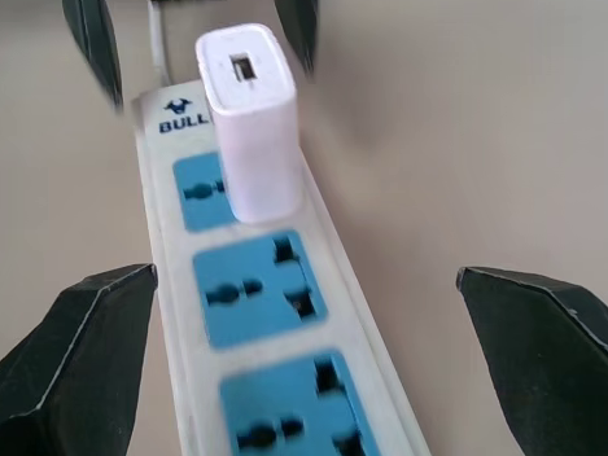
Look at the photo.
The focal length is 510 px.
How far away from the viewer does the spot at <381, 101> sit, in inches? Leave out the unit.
10.0

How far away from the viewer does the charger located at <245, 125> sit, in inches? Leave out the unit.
5.2

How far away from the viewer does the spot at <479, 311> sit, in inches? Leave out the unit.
4.0

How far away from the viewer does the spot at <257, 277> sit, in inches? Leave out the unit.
5.8

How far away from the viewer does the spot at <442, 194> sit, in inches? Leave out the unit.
8.6

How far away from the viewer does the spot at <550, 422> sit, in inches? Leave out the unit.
3.1

